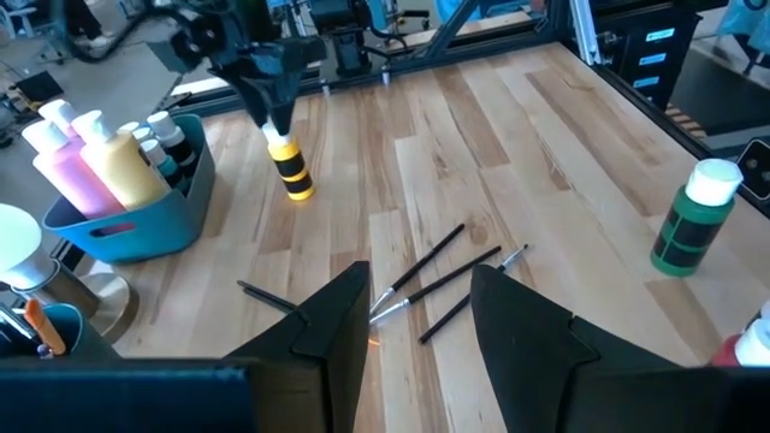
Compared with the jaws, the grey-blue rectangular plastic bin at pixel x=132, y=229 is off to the left.
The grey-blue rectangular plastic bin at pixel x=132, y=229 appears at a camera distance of 0.410 m.
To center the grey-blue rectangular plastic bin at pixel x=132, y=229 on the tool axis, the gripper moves 0.281 m left and 0.094 m down.
